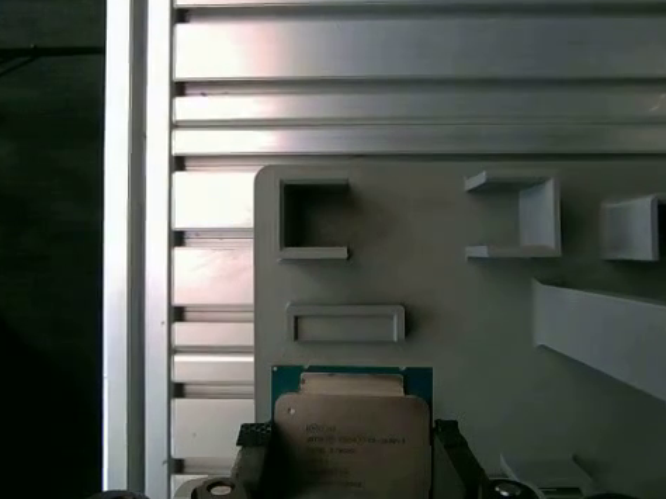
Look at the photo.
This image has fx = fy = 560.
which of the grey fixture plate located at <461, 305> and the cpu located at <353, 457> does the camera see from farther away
The grey fixture plate

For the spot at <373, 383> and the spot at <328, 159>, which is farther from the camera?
The spot at <328, 159>

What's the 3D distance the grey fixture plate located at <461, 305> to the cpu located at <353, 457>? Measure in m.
Approx. 0.147 metres

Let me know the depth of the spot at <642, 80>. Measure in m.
Approx. 0.290 metres

